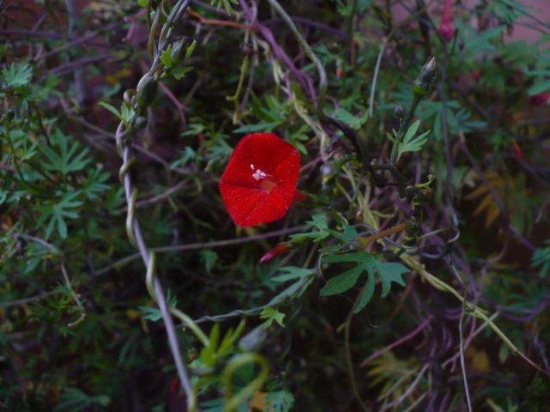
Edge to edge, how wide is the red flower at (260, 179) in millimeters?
Roughly 38 mm.
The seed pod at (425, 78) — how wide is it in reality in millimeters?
Roughly 6 mm.
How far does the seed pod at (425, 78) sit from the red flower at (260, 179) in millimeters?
Roughly 79 mm.
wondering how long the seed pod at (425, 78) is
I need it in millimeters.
Roughly 15 mm.
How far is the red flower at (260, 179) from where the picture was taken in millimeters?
Roughly 363 mm.
